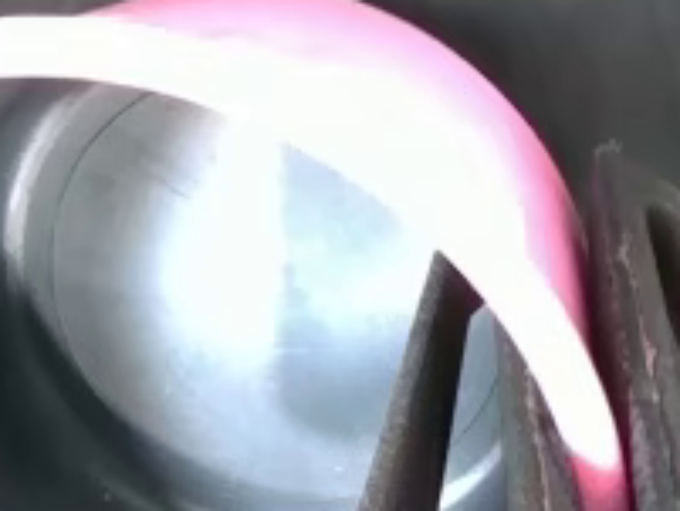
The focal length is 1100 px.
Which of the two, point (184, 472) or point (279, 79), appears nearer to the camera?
point (279, 79)

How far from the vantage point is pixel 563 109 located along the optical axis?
0.467ft

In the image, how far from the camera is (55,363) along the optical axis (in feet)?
0.401

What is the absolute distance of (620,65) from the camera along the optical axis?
5.51 inches

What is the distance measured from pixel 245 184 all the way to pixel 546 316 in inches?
2.08

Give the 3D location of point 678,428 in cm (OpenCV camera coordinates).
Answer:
(2.1, 1.1, 6.6)

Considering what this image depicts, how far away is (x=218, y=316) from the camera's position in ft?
0.387

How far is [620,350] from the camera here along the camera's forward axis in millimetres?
73

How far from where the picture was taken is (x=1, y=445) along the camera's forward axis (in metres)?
0.117

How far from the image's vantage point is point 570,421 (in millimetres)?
67

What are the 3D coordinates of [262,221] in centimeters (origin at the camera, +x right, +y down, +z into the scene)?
(-0.7, -0.3, 11.4)

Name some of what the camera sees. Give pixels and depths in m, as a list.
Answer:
- pink pot (123, 363): 0.121 m

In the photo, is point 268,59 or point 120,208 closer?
point 268,59

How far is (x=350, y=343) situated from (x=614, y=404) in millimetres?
47

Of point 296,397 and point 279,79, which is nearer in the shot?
point 279,79

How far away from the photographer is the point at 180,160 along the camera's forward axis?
0.370 feet
